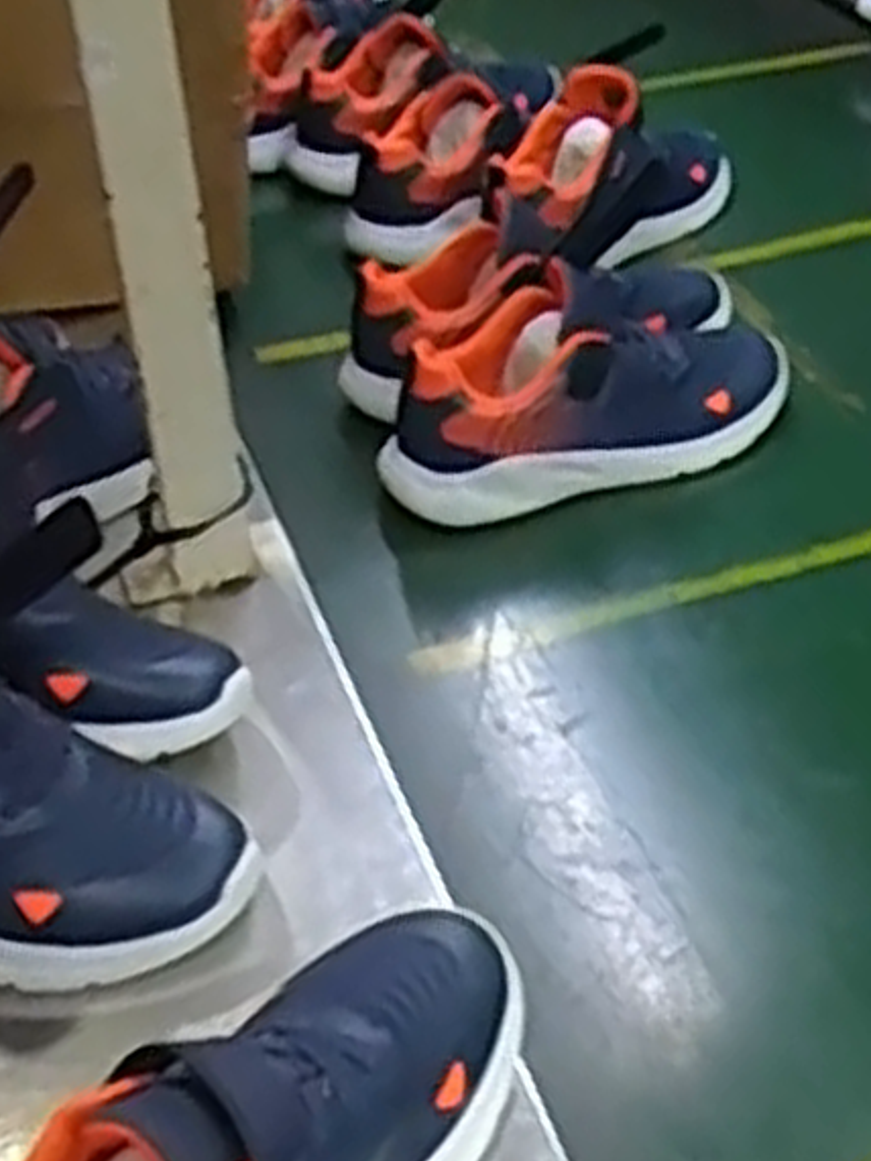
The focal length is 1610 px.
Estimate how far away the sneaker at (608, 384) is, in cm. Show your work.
Opposite edges: (376, 454), (786, 353)
Physical size parallel to the image plane ≈ 25.9 cm
Apparent size = √((786 - 376)² + (454 - 353)²) = 422 px
Depth = focal length · physical size / apparent size = 1610 · 25.9 / 422 = 98.8 cm
